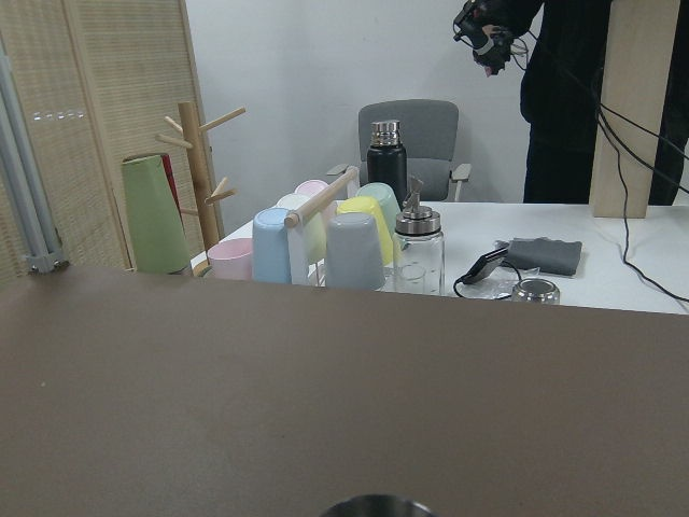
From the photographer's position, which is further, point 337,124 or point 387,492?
point 337,124

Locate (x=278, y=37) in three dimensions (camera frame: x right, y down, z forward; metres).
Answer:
(-0.310, -1.041, 2.324)

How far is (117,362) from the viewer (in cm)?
44.3

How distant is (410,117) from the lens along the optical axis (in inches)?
84.40

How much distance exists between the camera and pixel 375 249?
0.584 m

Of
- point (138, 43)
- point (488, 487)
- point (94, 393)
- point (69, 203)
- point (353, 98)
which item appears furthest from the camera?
point (353, 98)

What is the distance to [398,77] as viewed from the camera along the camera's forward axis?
222.7 centimetres

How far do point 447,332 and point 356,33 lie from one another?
2062 mm

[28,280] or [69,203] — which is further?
[69,203]

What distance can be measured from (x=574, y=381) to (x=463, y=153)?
201.9cm

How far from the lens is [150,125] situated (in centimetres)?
160.2

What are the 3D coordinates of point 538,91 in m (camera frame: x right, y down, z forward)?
(0.480, -0.422, 1.239)

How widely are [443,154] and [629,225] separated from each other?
1.276m

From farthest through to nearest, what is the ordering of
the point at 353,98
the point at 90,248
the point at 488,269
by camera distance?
1. the point at 353,98
2. the point at 90,248
3. the point at 488,269

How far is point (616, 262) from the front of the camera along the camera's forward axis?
801 millimetres

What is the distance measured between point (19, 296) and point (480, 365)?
1.731 feet

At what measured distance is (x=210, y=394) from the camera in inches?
15.36

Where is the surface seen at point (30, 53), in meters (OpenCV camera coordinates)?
(-0.723, -0.478, 1.144)

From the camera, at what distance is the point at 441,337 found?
440 mm

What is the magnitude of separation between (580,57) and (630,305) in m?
0.686

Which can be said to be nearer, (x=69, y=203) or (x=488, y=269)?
(x=488, y=269)

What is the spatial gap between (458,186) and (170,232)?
5.212 feet

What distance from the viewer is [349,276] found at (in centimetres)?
58.0
